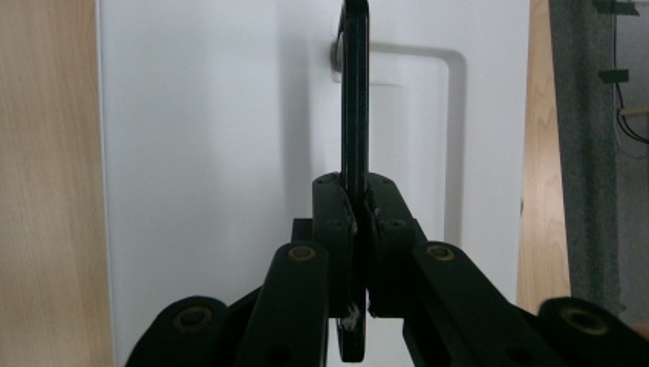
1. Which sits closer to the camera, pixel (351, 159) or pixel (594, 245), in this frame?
The nearer one is pixel (351, 159).
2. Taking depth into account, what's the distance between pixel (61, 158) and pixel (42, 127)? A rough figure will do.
It comes to 0.03 m.
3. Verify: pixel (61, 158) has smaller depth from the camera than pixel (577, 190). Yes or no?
yes
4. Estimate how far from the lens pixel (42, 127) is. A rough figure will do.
Roughly 0.27 m from the viewpoint.
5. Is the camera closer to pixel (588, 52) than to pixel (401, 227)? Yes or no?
no
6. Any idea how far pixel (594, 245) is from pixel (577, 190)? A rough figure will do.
Approximately 0.22 m.
